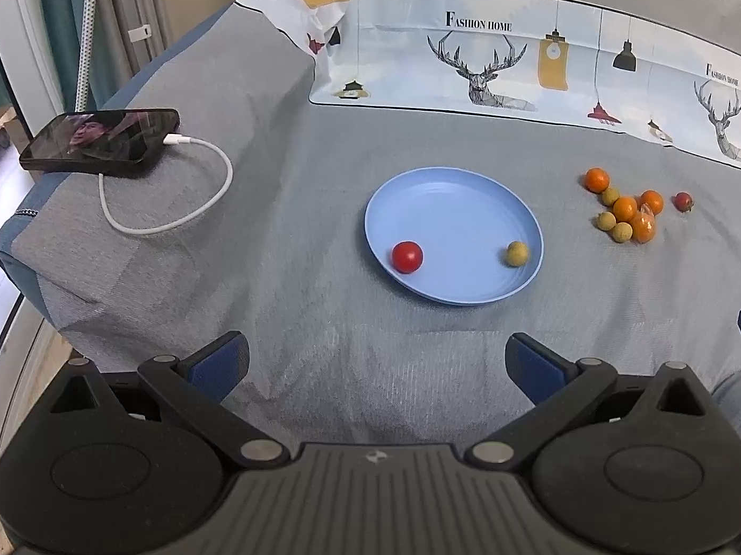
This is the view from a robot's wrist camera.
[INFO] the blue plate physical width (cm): 19.8
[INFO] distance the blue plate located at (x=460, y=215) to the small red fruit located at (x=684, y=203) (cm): 38.9
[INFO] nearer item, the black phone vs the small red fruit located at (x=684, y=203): black phone
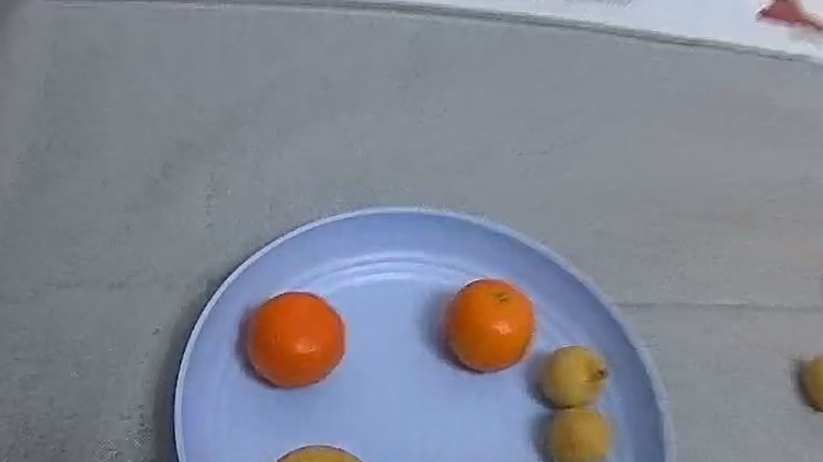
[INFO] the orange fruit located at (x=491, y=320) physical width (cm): 3.8
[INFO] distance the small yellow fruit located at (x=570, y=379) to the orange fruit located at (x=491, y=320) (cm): 4.1
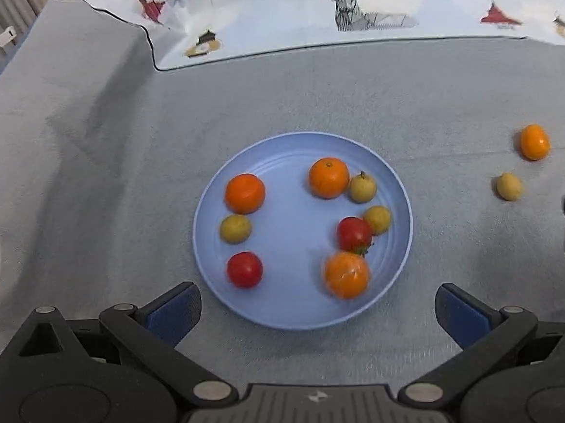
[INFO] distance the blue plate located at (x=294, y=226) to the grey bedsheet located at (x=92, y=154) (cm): 22.9
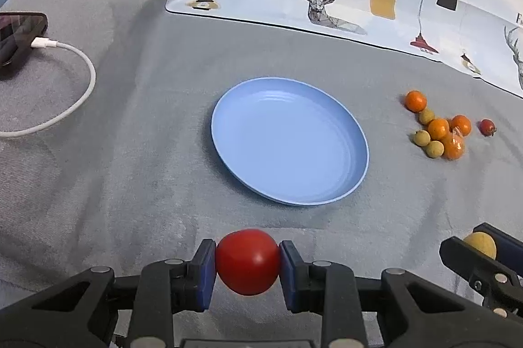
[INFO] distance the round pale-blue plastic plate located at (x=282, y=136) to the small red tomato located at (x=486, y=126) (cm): 41.3
